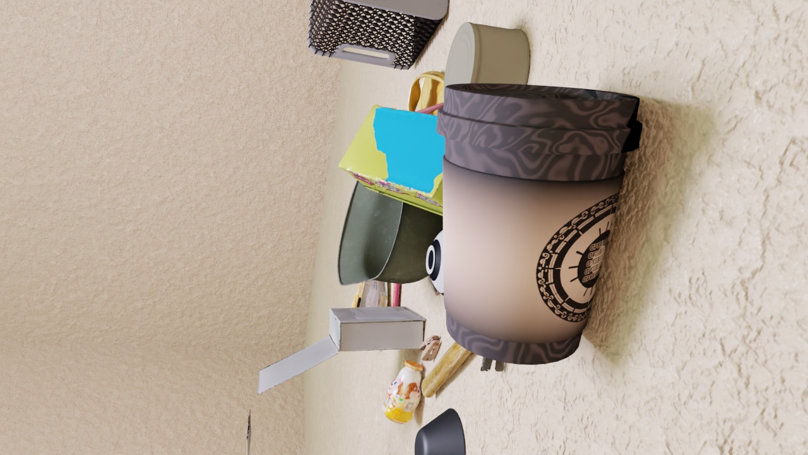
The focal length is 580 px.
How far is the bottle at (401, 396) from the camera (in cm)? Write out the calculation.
Opposite edges: (418, 362), (392, 421)
Real size ≈ 11.7 cm
Size in the image = √((418 - 392)² + (421 - 362)²) = 64 px
Distance = focal length · real size / size in the image = 580 · 11.7 / 64 = 106.0 cm
